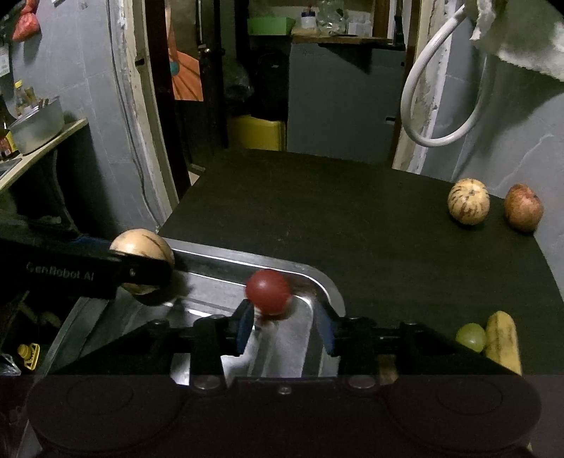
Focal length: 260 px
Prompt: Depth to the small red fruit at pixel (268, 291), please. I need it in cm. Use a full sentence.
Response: The estimated depth of the small red fruit at pixel (268, 291) from the camera is 15 cm.

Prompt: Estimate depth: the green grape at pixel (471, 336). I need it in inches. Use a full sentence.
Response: The green grape at pixel (471, 336) is at a depth of 6 in.

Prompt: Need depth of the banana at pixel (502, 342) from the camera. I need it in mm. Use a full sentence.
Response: From the viewpoint of this photo, the banana at pixel (502, 342) is 130 mm away.

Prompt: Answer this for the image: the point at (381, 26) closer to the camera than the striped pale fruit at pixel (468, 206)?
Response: Nope

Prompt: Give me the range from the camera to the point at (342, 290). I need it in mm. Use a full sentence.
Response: Seen from the camera, the point at (342, 290) lies at a depth of 202 mm.

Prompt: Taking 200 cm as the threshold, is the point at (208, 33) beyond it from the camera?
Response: Nope

